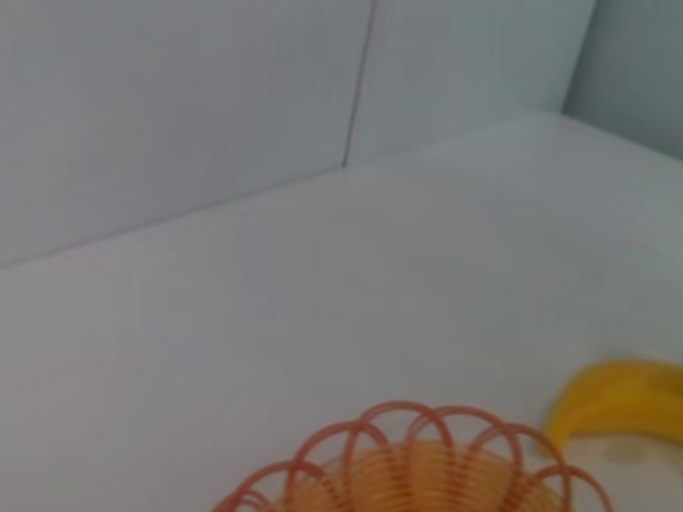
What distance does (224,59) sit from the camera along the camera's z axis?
0.55m

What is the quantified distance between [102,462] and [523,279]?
32.0cm

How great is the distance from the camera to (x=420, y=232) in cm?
62.8

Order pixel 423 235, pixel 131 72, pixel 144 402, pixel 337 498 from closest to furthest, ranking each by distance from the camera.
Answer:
pixel 337 498, pixel 144 402, pixel 131 72, pixel 423 235

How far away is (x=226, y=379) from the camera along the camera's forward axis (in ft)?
1.46

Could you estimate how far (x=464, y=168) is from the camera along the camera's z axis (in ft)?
2.47

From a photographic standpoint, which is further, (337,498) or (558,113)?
(558,113)

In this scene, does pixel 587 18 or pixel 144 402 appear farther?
pixel 587 18

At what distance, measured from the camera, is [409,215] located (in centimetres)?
64.9

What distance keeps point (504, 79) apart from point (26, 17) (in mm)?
519

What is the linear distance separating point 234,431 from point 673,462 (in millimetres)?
225

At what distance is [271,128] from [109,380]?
0.25 meters

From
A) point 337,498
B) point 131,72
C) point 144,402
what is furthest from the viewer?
point 131,72

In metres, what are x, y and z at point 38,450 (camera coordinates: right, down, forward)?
(-0.132, 0.086, 0.381)

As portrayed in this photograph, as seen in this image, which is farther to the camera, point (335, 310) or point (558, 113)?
point (558, 113)

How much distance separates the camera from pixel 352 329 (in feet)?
1.65

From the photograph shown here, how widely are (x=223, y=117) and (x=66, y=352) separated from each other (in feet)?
0.66

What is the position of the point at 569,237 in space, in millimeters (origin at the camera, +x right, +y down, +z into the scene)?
(176, -15, 664)

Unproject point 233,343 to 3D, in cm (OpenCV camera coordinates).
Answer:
(-5.9, 4.8, 47.1)

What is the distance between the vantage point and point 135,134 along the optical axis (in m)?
0.52

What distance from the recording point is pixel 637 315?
573 millimetres

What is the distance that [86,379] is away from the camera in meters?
0.43

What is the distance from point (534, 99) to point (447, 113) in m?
0.17
